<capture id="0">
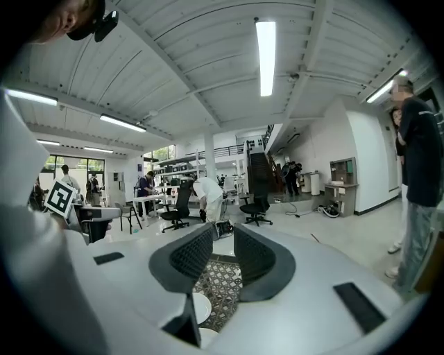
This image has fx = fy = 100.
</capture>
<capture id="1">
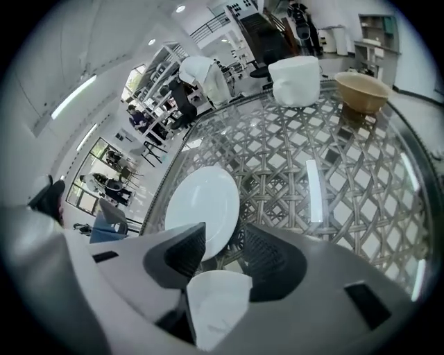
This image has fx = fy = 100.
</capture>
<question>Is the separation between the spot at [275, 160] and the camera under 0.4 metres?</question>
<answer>Yes.</answer>
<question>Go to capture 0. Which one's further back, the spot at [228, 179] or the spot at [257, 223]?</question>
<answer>The spot at [228, 179].</answer>
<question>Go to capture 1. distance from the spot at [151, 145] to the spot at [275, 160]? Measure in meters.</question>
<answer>2.77 metres.</answer>
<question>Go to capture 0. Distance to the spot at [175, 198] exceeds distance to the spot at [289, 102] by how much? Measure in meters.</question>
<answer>1.03 metres.</answer>
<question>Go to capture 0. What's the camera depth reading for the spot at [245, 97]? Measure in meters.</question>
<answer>2.06 metres.</answer>
